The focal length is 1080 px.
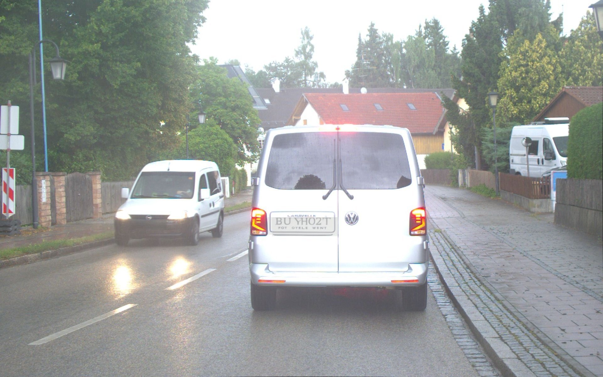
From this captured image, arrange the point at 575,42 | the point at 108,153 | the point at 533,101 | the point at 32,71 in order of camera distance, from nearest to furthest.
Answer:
the point at 32,71, the point at 108,153, the point at 533,101, the point at 575,42

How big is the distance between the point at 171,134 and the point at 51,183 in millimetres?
12139

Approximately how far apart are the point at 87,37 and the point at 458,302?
76.4 ft

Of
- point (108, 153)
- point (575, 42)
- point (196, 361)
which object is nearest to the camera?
point (196, 361)

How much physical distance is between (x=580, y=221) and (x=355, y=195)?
554 inches

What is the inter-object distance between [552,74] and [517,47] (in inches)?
124

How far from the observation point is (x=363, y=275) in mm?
10484

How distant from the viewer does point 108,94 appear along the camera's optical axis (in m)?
33.4

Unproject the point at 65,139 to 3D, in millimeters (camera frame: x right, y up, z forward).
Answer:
(-7243, 1403, 33314)

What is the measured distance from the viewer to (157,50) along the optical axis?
36.1 m

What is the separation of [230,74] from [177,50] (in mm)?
36119

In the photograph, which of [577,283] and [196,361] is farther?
[577,283]

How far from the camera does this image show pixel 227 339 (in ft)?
33.3

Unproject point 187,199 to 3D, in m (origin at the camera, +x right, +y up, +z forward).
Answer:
(-2.33, -0.30, 22.41)

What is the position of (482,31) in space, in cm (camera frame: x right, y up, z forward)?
(873, 725, 5122)

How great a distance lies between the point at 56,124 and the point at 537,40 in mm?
22647

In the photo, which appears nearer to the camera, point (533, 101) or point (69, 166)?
point (69, 166)

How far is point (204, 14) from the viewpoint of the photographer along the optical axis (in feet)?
148

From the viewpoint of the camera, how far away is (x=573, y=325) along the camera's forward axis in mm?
9591

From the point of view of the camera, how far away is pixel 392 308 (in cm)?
1044

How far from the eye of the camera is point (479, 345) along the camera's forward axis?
9.79 metres

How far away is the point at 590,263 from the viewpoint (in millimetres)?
15061

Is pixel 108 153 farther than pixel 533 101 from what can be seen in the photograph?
No
